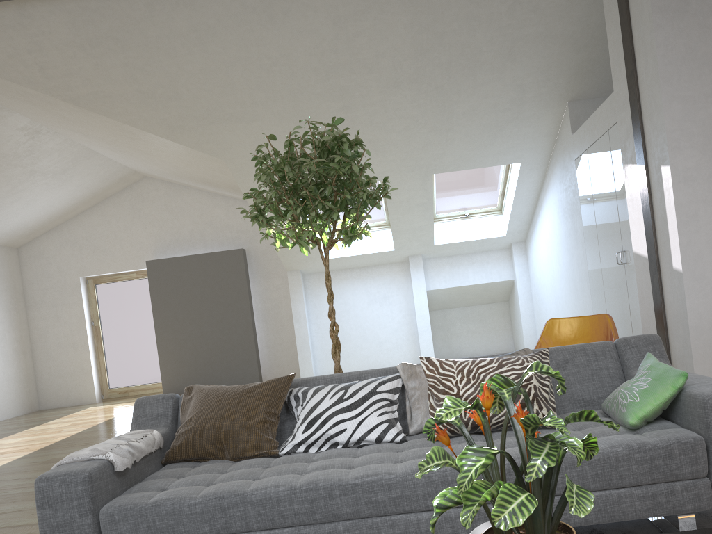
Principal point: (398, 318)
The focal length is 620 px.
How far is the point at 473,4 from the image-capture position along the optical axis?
507 centimetres

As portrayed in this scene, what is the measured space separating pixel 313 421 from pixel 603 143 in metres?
4.07

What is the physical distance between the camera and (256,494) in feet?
6.92

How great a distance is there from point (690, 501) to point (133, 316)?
10.2 metres

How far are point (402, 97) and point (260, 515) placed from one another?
15.9ft

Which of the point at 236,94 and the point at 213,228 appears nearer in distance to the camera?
the point at 236,94

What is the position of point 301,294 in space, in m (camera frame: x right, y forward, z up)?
(-1.47, 9.34, 0.36)

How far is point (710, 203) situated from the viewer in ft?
12.6

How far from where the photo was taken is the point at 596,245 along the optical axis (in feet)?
19.6

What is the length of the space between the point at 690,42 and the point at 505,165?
417cm

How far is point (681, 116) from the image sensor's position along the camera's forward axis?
384 cm

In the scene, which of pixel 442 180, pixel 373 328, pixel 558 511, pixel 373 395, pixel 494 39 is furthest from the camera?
pixel 373 328

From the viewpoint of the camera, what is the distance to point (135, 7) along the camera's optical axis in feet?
15.6

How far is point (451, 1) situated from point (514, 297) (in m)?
5.35

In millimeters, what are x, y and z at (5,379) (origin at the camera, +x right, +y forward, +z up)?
(-6195, 9715, -962)

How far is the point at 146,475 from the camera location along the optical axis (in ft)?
8.35

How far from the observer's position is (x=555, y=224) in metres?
7.42

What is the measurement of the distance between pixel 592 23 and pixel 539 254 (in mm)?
3480

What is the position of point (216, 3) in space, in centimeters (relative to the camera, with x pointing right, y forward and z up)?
(-141, 479, 245)

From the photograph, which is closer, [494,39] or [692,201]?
[692,201]

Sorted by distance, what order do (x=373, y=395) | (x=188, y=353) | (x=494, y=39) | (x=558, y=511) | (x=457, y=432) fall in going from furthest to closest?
(x=188, y=353) → (x=494, y=39) → (x=373, y=395) → (x=457, y=432) → (x=558, y=511)

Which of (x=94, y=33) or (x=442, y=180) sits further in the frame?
(x=442, y=180)

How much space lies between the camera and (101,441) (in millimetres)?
6240
